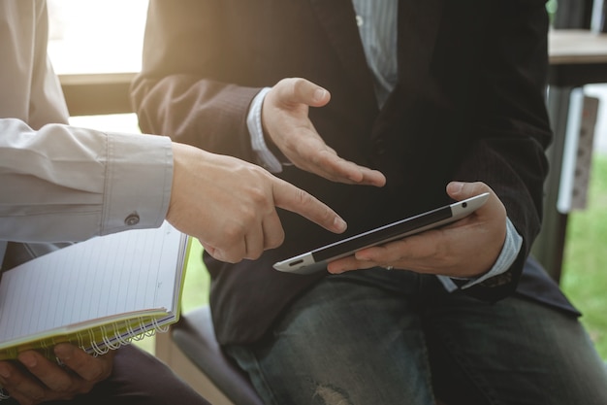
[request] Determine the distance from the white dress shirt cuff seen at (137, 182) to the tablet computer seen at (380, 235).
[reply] Roughly 9.8 inches in a straight line.
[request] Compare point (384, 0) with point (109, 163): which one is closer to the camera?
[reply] It looks like point (109, 163) is nearer.
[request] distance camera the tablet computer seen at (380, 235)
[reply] Estimated at 38.6 inches.
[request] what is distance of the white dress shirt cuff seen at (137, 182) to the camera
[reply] I'd say 38.2 inches.
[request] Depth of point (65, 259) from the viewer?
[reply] Somewhere near 43.4 inches.
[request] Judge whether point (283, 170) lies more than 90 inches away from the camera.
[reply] Nope
